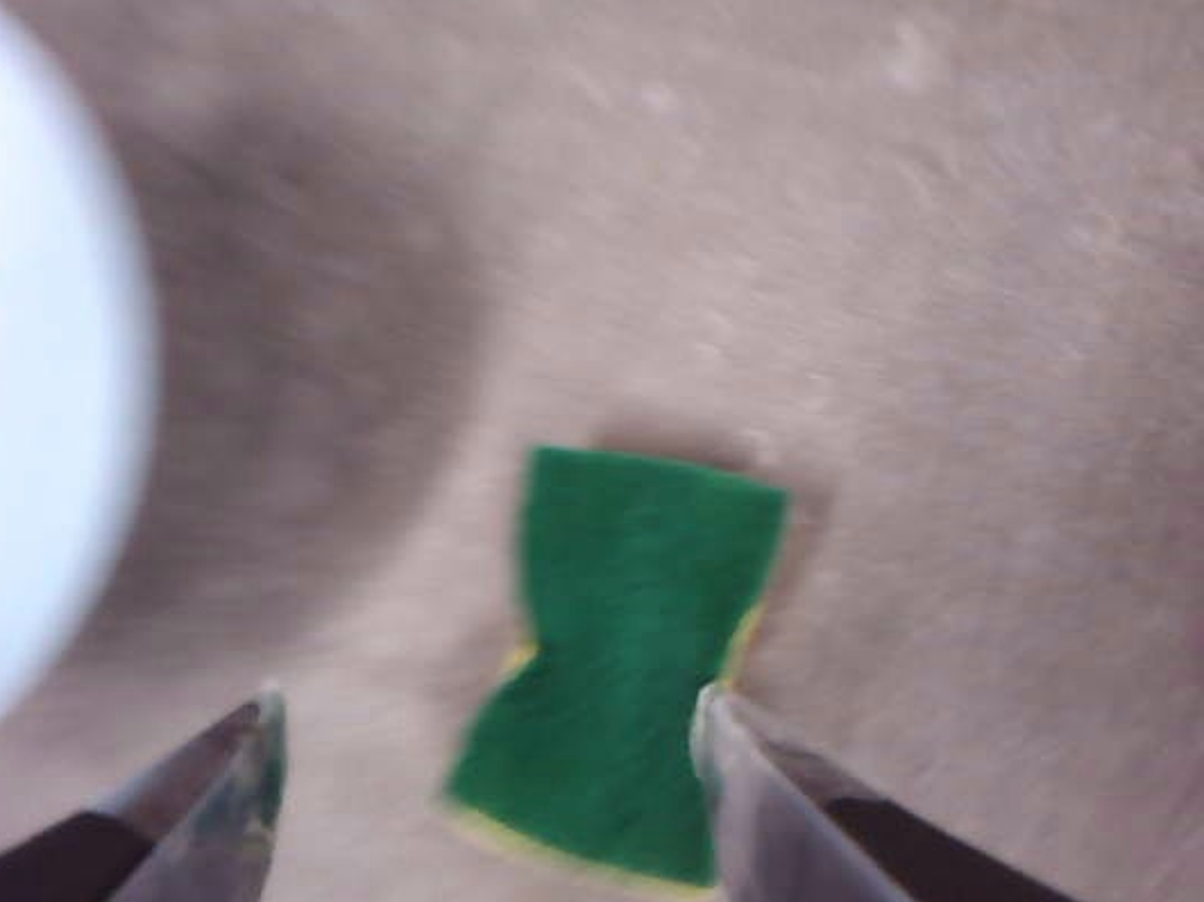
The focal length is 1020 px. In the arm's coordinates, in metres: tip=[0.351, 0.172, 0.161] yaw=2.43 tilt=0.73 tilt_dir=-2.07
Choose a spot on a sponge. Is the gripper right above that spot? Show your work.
Sponge: at (626, 660)
Spot straight below the gripper: (581, 790)
Error right in the picture ≈ 0.012 m
Error up in the picture ≈ 0.031 m
Picture right, in the arm's axes = (cos(yaw), sin(yaw)) = (cos(2.43), sin(2.43)) = (-0.757, 0.653)
Picture up, in the arm's axes = (-sin(yaw), cos(yaw)) = (-0.653, -0.757)
Move = error right × picture right + error up × picture up = 0.012 × (-0.757, 0.653) + 0.031 × (-0.653, -0.757) = (-0.029, -0.016) m
Goal = tip + move = (0.351, 0.172) + (-0.029, -0.016) = (0.322, 0.156) m
Distance to move = √((-0.029)² + (-0.016)²) = 0.033 m
Lined up (within 0.02 m)? 0.033 ≥ 0.02, so no
